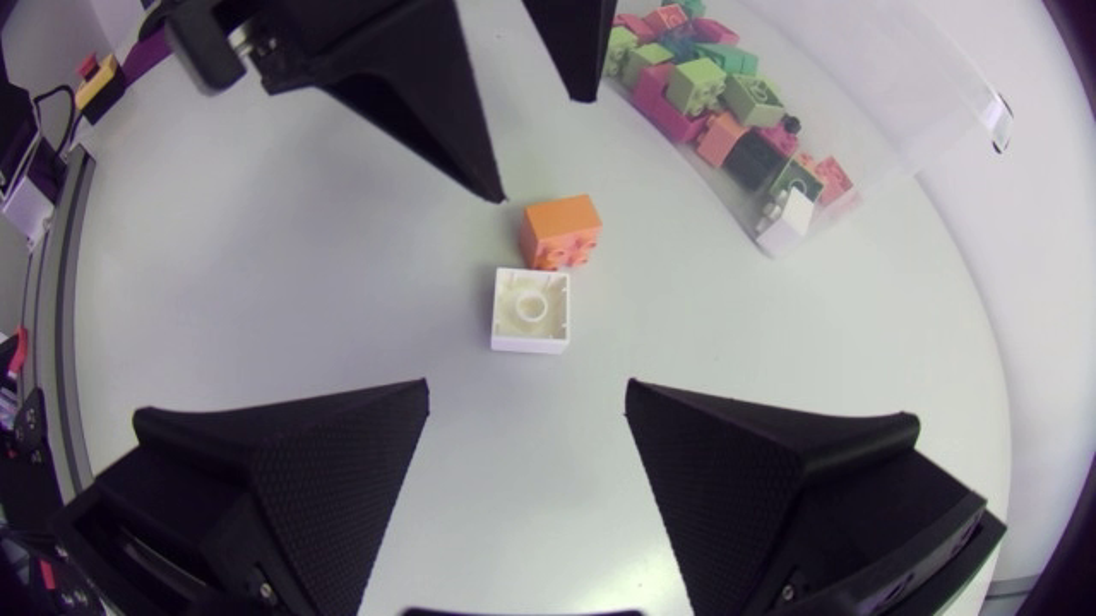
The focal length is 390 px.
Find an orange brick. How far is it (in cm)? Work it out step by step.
Location: (560, 223)
Opposite edges: (554, 200), (567, 264)
Size in pixels = sqrt((567 - 554)**2 + (264 - 200)**2) = 65 px
Real size ~ 3.1 cm
Depth = focal length * real size / size in pixels = 390 * 3.1 / 65 = 18.6 cm
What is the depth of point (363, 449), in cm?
7.1
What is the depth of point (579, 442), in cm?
16.3
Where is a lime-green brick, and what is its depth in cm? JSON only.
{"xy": [697, 77], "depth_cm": 18.8}
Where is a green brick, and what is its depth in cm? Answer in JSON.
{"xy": [750, 100], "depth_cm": 16.5}
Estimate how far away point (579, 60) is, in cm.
14.2
